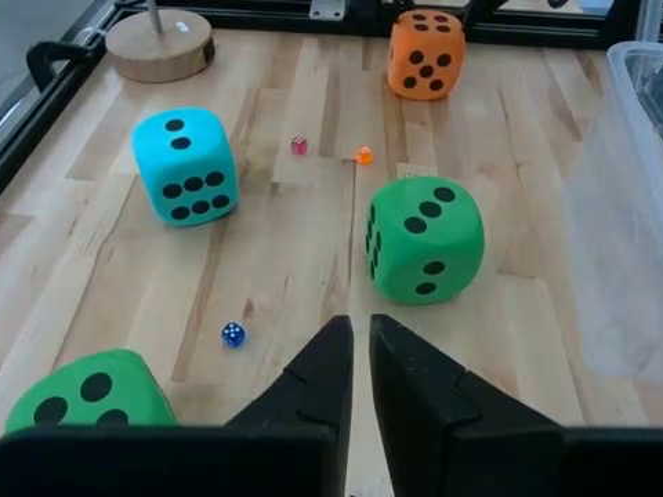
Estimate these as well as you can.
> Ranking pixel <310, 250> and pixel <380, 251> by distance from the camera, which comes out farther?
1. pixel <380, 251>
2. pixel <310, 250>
2
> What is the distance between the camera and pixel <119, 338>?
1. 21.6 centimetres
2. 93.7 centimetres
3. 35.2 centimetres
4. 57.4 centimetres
3
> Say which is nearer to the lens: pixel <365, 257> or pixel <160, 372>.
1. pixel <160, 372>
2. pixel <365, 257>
1
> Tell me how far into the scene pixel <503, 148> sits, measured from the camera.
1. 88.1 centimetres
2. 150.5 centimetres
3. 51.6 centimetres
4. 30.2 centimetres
3
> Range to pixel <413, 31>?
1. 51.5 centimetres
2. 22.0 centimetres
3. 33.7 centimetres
1
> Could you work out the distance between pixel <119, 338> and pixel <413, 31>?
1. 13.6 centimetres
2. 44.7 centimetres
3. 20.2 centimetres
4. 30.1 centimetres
2
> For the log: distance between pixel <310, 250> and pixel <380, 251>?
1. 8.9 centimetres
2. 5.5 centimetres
1
